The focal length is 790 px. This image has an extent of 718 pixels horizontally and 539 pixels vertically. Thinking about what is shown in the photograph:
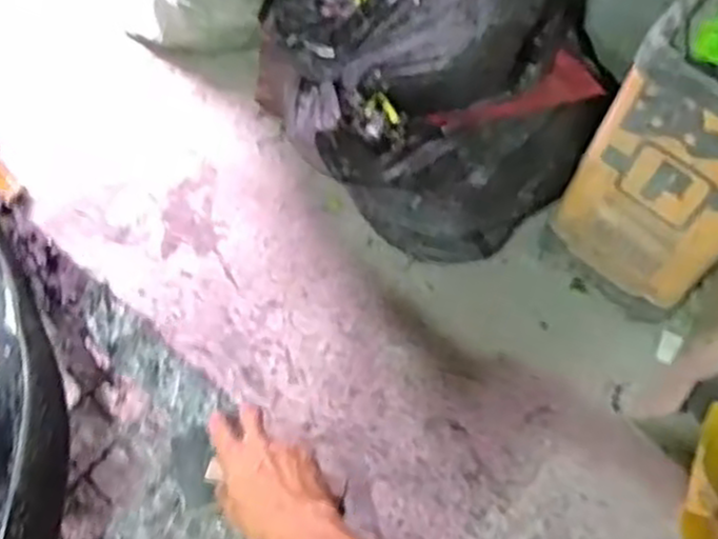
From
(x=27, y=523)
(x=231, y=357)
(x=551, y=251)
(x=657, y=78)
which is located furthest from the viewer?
(x=551, y=251)

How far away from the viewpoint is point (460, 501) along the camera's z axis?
5.076 ft

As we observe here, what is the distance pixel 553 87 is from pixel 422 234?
1.248 ft

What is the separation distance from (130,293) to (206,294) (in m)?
0.17

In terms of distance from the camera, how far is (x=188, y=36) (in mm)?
2005

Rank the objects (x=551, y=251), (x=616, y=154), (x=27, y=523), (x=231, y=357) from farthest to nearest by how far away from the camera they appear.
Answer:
(x=551, y=251), (x=231, y=357), (x=616, y=154), (x=27, y=523)

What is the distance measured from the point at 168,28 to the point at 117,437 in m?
1.51

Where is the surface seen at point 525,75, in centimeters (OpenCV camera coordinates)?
(31.8, -37.1, 162.7)

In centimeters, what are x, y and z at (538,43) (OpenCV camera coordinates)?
(34.1, -43.1, 163.3)

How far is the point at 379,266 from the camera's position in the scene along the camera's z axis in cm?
178.8

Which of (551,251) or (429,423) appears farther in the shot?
(551,251)

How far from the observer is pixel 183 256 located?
70.72 inches

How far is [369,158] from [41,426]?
101.6 centimetres

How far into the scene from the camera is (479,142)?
5.331 ft

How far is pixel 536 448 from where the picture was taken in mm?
1649

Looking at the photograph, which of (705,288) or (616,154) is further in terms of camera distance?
(705,288)

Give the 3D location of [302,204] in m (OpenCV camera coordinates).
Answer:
(-0.133, -0.146, 1.848)

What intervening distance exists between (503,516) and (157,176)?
3.635ft

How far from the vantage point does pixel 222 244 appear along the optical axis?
181.8 centimetres

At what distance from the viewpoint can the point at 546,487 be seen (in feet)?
5.23

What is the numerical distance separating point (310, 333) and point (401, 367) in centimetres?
21.2

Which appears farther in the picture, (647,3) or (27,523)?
(647,3)

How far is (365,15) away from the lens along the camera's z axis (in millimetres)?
1587
